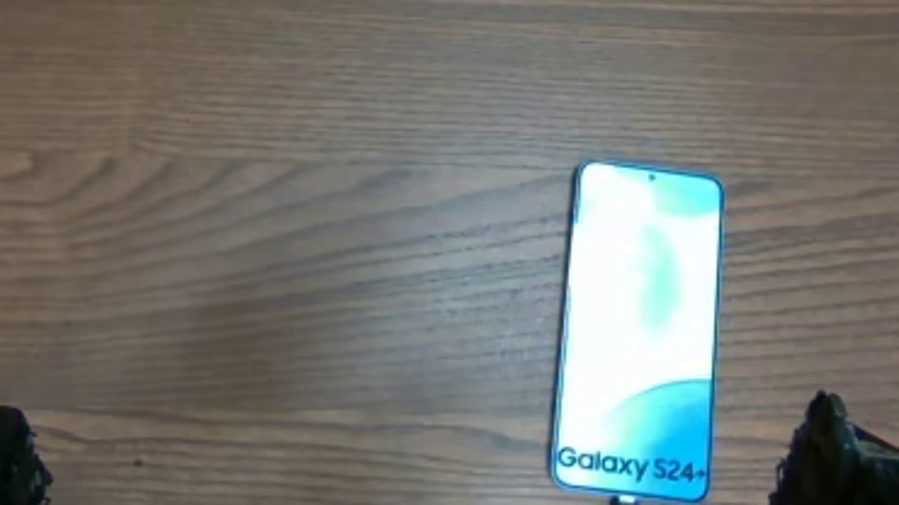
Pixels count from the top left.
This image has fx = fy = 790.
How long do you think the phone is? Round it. About 16 cm.
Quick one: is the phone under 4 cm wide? no
